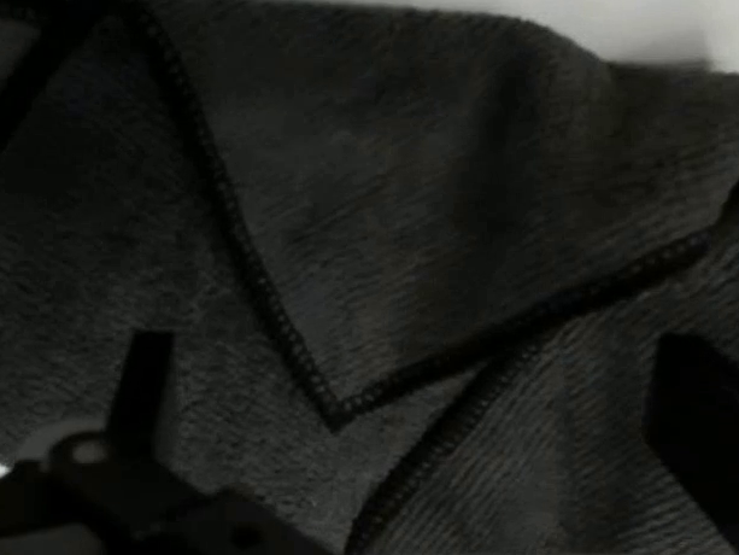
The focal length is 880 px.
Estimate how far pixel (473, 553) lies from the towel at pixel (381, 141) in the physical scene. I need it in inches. 4.0 inches
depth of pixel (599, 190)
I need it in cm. 17.4 centimetres
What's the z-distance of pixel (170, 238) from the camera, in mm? 185 millimetres
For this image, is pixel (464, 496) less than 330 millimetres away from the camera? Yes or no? yes
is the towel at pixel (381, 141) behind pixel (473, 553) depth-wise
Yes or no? no
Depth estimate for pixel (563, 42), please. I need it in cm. 19.4 centimetres
